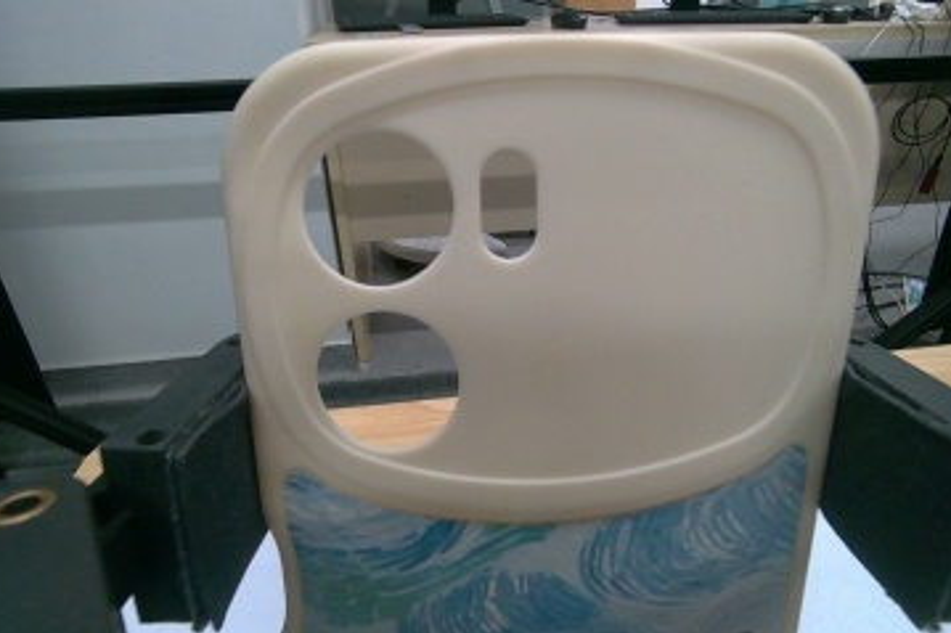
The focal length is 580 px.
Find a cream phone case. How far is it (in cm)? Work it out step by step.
Pixel: (605, 290)
Edges: (242, 333), (849, 333)
Span in pixels = 849 - 242 = 607 px
Physical span ~ 7.7 cm
Depth = focal length * physical span / span in pixels = 580 * 7.7 / 607 = 7.4 cm
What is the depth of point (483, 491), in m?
0.073
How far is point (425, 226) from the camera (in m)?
1.326
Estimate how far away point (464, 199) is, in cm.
6.7
